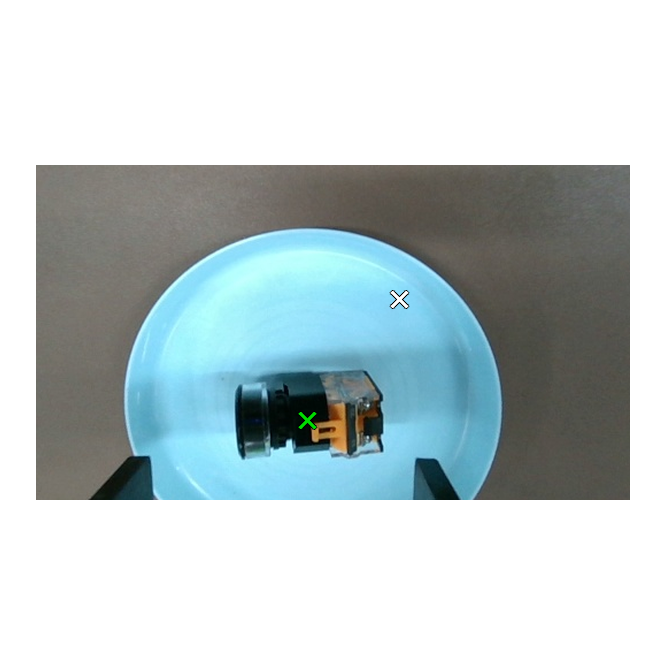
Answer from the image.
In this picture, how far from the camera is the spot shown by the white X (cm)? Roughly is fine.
21 centimeters
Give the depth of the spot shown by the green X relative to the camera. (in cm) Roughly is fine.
20 centimeters
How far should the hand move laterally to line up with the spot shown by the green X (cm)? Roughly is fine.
Right: 1 centimeter
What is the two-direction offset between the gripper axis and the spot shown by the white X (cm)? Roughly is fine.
Right: 5 centimeters and up: 6 centimeters
